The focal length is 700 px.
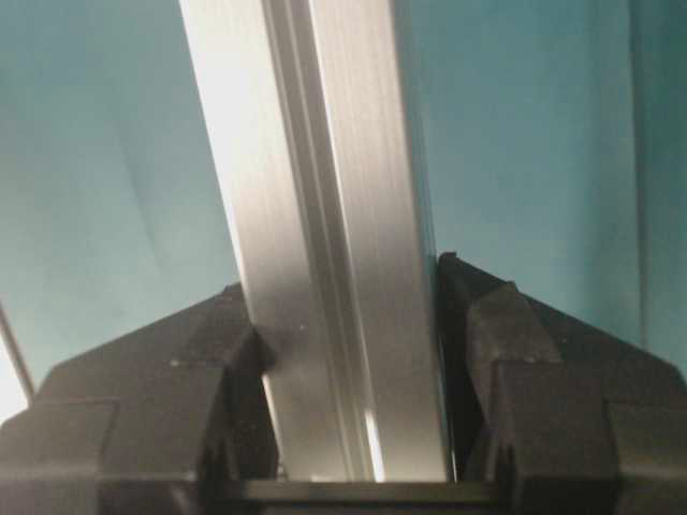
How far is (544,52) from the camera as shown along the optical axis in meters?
0.420

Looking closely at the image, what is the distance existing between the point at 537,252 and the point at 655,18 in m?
0.158

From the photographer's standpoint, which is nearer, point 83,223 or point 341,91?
point 341,91

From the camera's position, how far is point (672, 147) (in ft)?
1.425

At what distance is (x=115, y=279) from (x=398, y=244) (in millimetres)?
437

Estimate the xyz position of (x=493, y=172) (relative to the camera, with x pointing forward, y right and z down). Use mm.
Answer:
(451, 100, -62)

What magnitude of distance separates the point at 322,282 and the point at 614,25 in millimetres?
370

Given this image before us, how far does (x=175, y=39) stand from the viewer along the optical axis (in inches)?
17.24

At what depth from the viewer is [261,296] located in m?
0.113

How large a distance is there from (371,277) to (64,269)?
17.72 inches

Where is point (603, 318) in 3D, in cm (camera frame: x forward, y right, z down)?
(48.2, 18.3, 3.5)

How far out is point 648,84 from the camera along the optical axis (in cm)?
42.1

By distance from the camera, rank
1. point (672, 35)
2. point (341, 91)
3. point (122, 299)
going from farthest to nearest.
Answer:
point (122, 299) → point (672, 35) → point (341, 91)

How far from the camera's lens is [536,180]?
45.0cm

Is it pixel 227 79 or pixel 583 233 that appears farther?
pixel 583 233

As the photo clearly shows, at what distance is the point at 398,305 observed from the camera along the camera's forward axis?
112mm

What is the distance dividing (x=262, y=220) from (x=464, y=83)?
35.0 cm

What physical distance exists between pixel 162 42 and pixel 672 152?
327 mm

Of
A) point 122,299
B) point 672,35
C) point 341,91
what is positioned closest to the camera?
point 341,91

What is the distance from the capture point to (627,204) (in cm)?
45.1

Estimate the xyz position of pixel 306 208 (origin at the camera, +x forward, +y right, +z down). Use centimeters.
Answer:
(10.9, -0.5, -0.9)

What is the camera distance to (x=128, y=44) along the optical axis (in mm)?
443

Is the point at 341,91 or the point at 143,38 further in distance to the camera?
the point at 143,38
